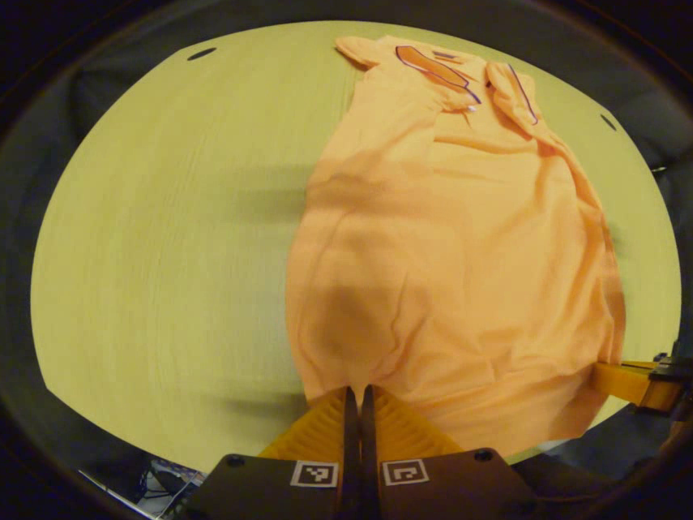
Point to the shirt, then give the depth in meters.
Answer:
(453,247), 0.168 meters

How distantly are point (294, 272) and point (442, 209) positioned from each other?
113 mm

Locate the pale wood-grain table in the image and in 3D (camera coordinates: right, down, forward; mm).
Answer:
[161, 247], at (-147, -14, 168)

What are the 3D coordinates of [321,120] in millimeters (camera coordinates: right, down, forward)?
(-24, -144, 203)

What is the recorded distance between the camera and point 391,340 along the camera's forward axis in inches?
5.72

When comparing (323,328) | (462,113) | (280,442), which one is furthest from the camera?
(462,113)

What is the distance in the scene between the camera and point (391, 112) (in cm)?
19.8

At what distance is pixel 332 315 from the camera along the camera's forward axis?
15.0 cm

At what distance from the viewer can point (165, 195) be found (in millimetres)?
183

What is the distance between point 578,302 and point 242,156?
1.085 feet

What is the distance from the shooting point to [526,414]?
0.141 m

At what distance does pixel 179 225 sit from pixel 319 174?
0.119 m

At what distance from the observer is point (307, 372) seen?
14.0 cm

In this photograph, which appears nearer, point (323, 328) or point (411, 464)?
point (411, 464)

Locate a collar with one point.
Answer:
[441, 65]

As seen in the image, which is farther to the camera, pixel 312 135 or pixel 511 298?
pixel 312 135

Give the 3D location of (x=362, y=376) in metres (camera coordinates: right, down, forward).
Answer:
(0.009, 0.078, 0.138)

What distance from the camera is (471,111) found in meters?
0.210

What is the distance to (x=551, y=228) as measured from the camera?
0.178 meters

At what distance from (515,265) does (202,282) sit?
0.759 ft
